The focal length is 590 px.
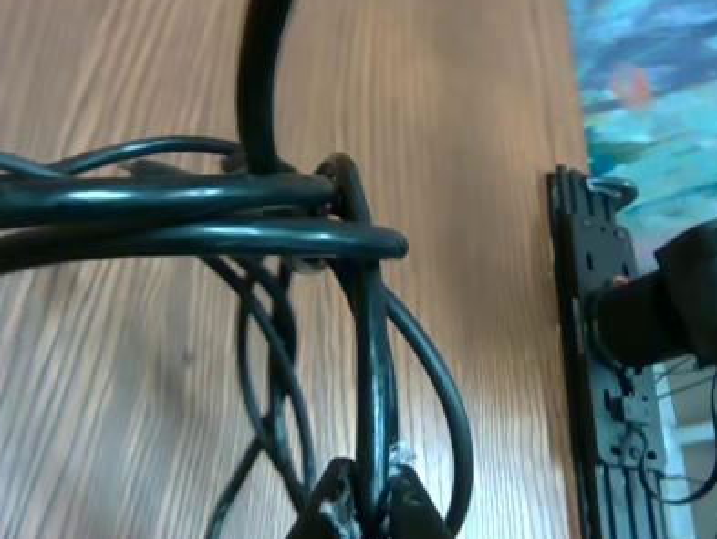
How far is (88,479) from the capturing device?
0.937ft

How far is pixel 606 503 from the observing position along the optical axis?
1.289 feet

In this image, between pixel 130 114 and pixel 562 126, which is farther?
pixel 562 126

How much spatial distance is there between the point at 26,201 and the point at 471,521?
34.7cm

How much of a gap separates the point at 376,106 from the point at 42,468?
0.33m

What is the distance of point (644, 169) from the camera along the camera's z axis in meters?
1.22

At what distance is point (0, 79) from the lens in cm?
34.1

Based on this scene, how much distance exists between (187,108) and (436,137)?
7.77 inches

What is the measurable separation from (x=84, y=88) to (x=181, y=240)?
12.52 inches

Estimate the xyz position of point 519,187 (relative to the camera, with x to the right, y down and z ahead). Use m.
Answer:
(0.137, -0.070, 0.503)

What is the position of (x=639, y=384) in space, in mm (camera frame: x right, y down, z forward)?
(208, 85, 427)

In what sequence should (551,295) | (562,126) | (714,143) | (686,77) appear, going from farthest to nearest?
1. (714,143)
2. (686,77)
3. (562,126)
4. (551,295)

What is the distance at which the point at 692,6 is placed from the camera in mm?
861

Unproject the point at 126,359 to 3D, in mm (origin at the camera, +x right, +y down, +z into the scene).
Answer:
(-121, 47, 314)

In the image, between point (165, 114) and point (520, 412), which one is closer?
point (165, 114)

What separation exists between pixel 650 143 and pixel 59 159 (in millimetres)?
1117

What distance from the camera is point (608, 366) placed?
16.67 inches

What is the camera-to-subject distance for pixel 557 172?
51.6cm

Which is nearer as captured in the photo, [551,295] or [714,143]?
[551,295]

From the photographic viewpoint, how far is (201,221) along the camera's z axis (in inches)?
3.67

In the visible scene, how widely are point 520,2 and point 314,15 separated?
10.26 inches

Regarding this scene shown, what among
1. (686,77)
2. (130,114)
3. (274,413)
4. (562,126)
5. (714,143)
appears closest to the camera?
(274,413)

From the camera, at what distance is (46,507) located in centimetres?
27.5
